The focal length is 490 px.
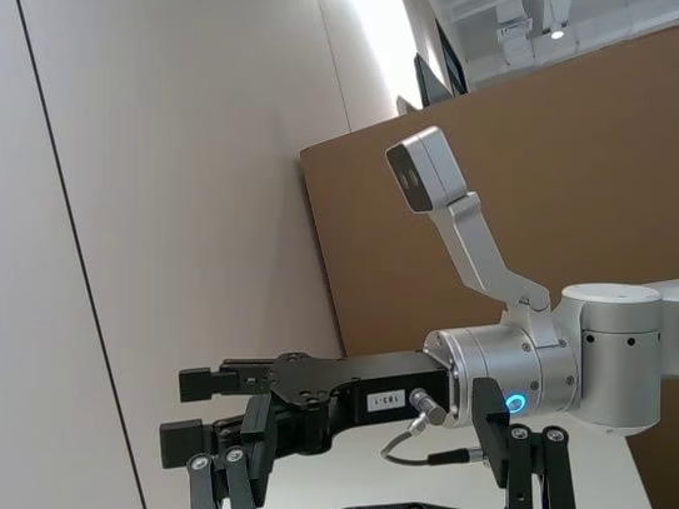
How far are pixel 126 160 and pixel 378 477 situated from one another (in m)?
0.494

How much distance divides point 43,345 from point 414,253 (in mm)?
633

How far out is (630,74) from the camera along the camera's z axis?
2.481ft

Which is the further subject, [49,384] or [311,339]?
[311,339]

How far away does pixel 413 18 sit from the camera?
2499mm

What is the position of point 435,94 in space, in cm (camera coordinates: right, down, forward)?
(49.3, -81.9, 248.0)

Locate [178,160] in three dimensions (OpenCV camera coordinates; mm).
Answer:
(-222, -130, 681)

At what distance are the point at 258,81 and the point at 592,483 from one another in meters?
0.821

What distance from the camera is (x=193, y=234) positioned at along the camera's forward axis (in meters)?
0.686

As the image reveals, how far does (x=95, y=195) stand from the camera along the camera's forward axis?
549 millimetres

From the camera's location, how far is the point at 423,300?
0.934m

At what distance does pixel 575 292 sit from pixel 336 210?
70.4cm

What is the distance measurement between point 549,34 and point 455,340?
4125mm

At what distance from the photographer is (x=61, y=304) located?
492 mm

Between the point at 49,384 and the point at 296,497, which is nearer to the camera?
the point at 49,384

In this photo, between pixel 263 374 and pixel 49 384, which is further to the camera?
pixel 49 384

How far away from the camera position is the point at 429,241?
91.9 cm

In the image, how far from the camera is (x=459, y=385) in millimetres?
269

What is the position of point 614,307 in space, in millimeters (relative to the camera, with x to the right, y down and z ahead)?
(164, 31, 288)

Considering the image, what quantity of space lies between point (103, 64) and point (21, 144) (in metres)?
0.165

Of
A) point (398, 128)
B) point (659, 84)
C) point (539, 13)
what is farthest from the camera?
point (539, 13)

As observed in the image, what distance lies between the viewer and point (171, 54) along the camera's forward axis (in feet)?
2.328

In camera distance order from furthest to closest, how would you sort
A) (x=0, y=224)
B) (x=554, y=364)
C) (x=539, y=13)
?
(x=539, y=13) → (x=0, y=224) → (x=554, y=364)
